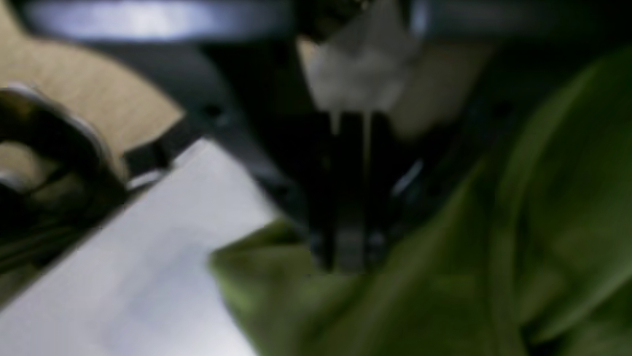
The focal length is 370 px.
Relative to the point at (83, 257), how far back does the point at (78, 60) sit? About 750 mm.
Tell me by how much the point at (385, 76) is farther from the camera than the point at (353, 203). About 69 mm.
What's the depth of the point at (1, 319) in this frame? About 245 mm.
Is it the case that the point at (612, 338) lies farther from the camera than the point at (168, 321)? No.
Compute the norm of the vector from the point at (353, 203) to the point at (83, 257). About 191 mm.
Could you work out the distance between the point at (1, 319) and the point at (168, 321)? About 108 mm.
